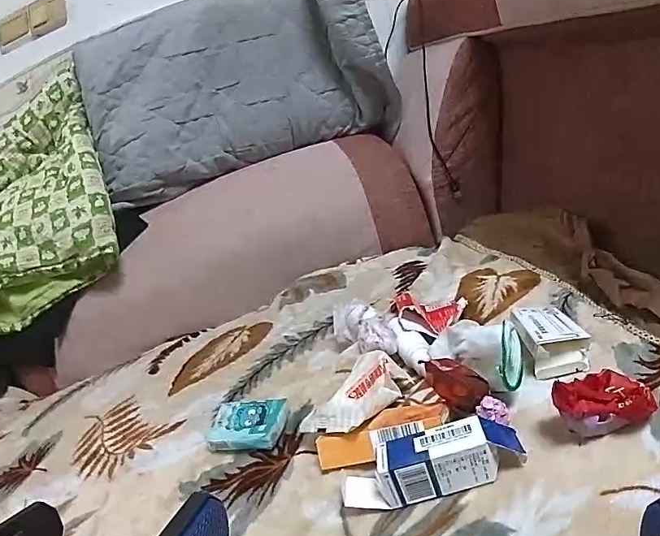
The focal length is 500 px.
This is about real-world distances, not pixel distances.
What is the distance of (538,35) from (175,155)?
2.019ft

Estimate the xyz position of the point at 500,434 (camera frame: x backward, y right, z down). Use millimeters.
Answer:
(-311, 114, 113)

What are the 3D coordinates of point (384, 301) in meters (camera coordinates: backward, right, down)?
(-0.651, 0.072, 0.044)

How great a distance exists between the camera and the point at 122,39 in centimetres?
83.3

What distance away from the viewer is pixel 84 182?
0.754 m

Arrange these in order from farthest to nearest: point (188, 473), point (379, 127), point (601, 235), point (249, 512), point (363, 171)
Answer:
point (379, 127), point (363, 171), point (601, 235), point (188, 473), point (249, 512)

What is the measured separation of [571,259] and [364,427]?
1.271 feet

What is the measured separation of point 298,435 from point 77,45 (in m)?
0.908

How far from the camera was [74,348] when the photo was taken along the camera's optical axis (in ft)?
2.494

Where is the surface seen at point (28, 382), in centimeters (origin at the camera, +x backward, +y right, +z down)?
(-76.9, -55.8, 17.3)

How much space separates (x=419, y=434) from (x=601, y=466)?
0.429ft

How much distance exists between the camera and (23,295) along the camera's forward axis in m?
0.737

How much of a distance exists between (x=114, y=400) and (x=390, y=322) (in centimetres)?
39.2

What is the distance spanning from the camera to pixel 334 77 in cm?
91.0

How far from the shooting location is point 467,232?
80.3cm

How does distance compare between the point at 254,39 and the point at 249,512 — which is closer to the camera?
the point at 249,512

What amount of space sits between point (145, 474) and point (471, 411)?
0.326 meters

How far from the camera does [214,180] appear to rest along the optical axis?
0.892 meters

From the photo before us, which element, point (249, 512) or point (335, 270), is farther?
point (335, 270)

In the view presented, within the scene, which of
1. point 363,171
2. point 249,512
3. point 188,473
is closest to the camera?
point 249,512

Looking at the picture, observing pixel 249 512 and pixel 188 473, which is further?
pixel 188 473

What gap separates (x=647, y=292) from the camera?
432 millimetres

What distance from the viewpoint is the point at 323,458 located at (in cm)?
37.1
